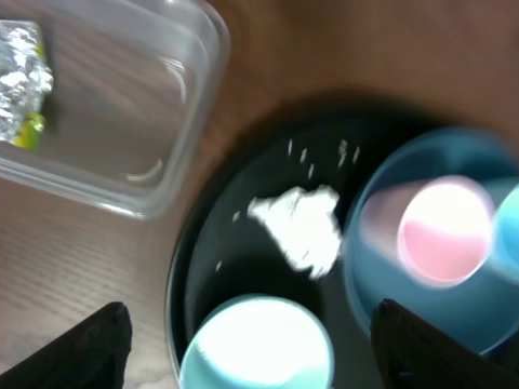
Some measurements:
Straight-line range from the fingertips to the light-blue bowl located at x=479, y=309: 32.7 cm.
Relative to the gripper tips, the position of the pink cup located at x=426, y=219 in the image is higher.
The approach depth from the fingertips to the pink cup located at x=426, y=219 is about 16.1 cm.
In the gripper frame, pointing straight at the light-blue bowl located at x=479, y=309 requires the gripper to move down.
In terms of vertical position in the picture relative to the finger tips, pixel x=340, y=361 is further down.
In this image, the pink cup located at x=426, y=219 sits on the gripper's right.
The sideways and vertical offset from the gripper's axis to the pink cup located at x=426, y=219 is 13.3 cm to the right and 6.2 cm down.
